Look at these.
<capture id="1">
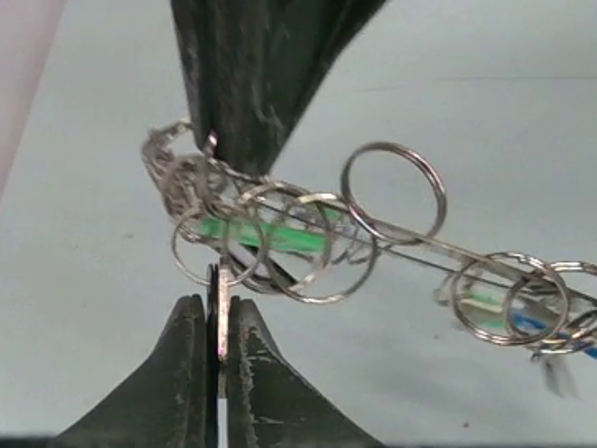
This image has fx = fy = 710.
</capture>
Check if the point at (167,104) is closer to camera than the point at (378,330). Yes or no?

no

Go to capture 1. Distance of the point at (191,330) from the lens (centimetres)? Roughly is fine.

about 12 centimetres

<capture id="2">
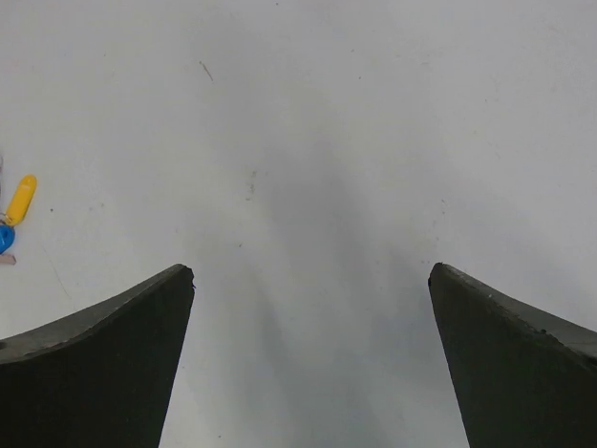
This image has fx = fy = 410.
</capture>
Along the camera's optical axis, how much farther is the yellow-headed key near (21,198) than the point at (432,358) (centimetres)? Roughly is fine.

about 16 centimetres

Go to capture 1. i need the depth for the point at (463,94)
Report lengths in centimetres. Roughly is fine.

about 44 centimetres

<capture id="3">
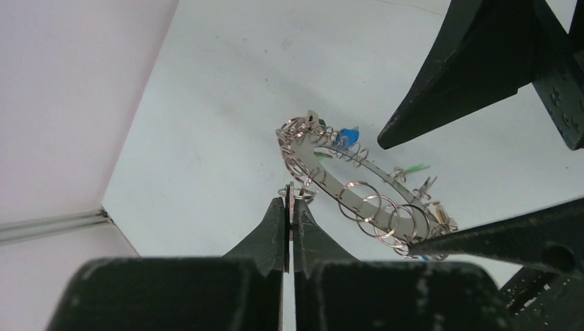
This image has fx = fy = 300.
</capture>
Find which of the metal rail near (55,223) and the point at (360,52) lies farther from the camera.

the metal rail near (55,223)

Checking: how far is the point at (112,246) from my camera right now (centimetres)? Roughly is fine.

about 73 centimetres

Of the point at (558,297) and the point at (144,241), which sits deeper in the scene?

the point at (144,241)

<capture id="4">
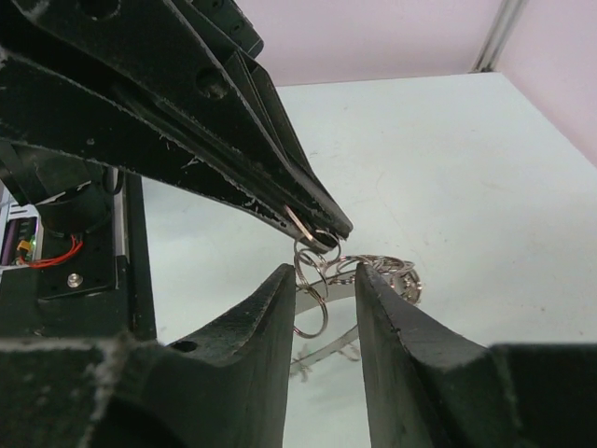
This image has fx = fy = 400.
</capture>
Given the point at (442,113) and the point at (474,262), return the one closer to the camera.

the point at (474,262)

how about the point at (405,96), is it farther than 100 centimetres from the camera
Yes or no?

no

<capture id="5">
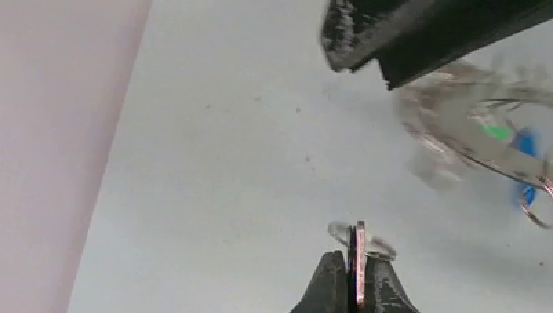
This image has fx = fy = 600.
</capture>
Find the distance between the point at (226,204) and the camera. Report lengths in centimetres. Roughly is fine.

about 59 centimetres

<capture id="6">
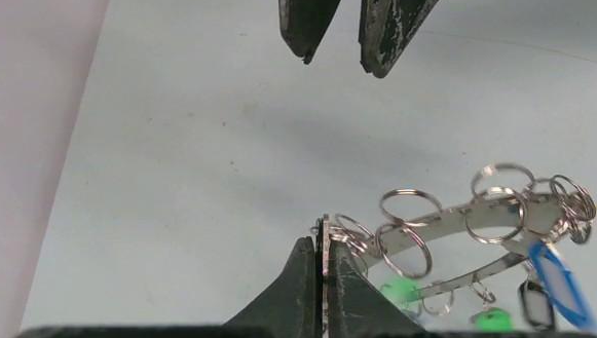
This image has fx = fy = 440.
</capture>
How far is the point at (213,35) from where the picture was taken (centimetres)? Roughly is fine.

about 54 centimetres

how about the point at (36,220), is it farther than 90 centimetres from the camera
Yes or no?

no

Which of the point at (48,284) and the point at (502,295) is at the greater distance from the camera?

the point at (48,284)

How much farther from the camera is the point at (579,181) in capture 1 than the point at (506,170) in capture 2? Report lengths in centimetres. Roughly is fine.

16 centimetres

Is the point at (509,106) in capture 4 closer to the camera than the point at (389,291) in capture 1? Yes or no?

no

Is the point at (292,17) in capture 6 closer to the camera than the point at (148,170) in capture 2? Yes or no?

yes

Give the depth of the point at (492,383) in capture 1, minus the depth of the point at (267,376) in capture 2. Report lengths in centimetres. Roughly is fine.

14 centimetres

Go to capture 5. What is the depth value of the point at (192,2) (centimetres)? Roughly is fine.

about 65 centimetres

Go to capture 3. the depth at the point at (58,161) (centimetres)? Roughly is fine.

about 61 centimetres

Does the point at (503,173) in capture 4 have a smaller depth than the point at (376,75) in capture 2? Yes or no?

no

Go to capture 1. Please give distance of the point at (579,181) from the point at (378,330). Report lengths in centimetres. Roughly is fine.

about 14 centimetres

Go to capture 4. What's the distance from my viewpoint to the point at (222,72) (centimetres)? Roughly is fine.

about 11 centimetres

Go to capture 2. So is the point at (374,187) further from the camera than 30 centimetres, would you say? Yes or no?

no

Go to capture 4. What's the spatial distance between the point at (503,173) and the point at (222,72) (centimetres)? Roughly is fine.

about 61 centimetres

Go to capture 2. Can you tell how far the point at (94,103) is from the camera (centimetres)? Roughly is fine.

about 37 centimetres

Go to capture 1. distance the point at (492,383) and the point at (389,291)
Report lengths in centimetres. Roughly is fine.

about 8 centimetres

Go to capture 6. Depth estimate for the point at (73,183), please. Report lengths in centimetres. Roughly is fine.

about 64 centimetres

